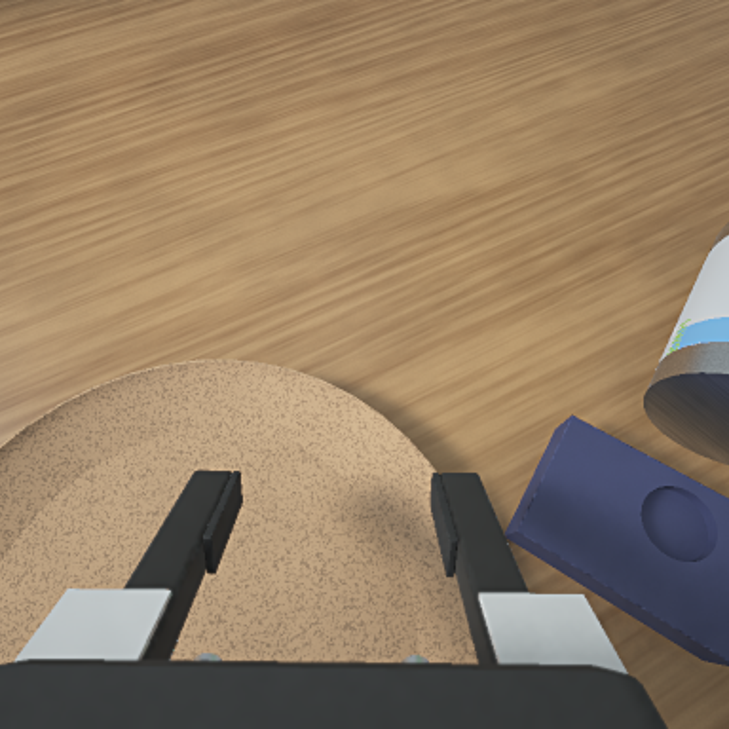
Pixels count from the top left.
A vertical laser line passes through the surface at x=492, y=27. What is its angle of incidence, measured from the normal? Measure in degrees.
0

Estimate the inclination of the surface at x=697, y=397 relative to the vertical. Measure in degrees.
0

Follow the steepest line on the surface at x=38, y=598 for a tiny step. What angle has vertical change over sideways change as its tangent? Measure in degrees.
0

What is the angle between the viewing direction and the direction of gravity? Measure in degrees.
25

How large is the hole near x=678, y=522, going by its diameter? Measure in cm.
2.7

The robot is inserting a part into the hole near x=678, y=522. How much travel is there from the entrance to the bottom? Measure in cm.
0.5

